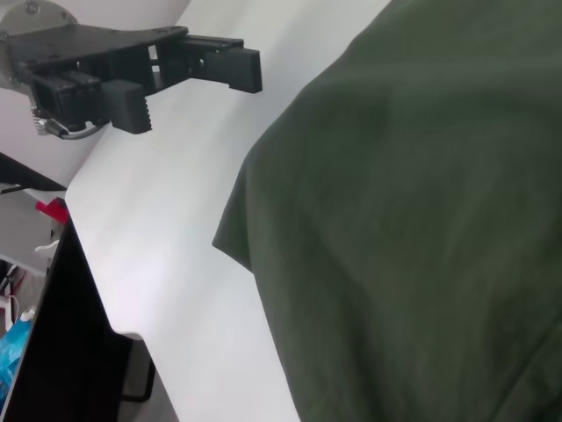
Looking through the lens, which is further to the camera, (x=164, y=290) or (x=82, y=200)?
(x=82, y=200)

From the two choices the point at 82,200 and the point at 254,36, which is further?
the point at 82,200

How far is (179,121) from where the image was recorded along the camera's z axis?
1.972 feet

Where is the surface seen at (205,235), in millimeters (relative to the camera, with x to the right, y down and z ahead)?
(-67, 18, 443)

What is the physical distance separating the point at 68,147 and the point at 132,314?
0.478 meters

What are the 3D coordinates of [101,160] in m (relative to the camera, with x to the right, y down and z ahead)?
(-0.267, -0.078, 0.775)

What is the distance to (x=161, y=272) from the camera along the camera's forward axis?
47.3 centimetres

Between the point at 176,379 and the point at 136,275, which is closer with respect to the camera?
the point at 176,379

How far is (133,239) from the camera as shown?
546 millimetres

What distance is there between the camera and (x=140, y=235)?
53.2 centimetres

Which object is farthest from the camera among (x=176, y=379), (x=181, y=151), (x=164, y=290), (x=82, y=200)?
(x=82, y=200)

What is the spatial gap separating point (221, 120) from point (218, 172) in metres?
0.071

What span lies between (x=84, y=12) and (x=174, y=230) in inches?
20.17

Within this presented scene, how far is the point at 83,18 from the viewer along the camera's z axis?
2.683ft

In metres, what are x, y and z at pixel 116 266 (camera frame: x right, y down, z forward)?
(-0.175, 0.054, 0.552)

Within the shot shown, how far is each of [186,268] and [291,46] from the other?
21.4 centimetres

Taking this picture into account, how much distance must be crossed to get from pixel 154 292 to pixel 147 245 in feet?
0.198

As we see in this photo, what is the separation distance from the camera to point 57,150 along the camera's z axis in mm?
856

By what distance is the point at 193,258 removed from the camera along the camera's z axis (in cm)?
43.2

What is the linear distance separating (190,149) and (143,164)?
111mm

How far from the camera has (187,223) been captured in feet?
1.526

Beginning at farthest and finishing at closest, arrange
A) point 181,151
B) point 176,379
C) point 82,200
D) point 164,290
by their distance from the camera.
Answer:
1. point 82,200
2. point 181,151
3. point 164,290
4. point 176,379

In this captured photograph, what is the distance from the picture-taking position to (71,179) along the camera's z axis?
869 mm
